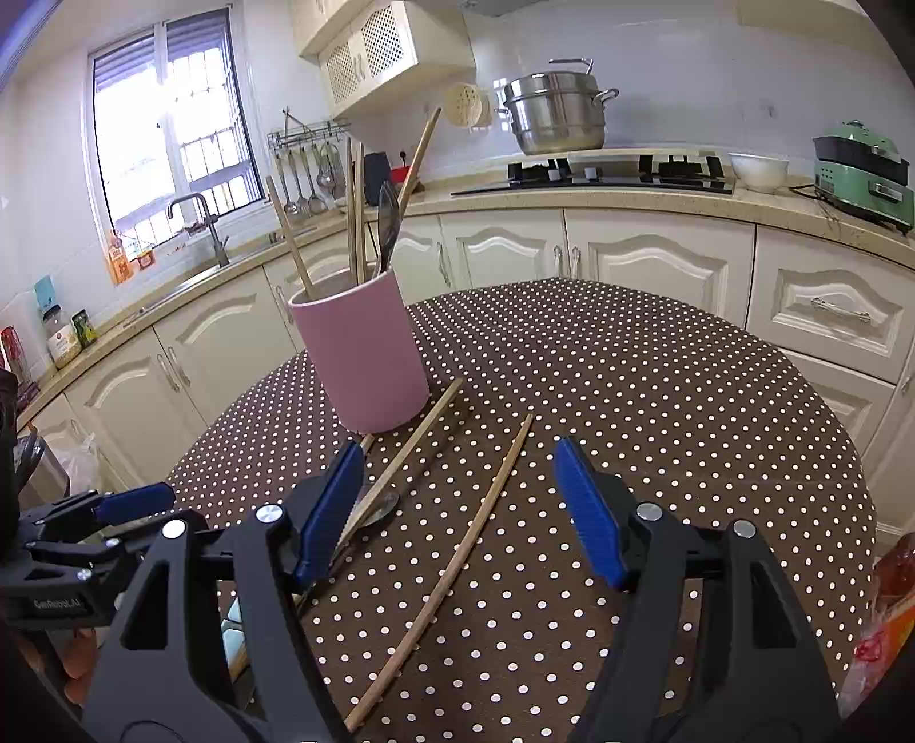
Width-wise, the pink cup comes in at 2.9 in.
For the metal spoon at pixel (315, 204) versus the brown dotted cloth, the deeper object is the metal spoon.
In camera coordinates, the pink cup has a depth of 8.6 in.
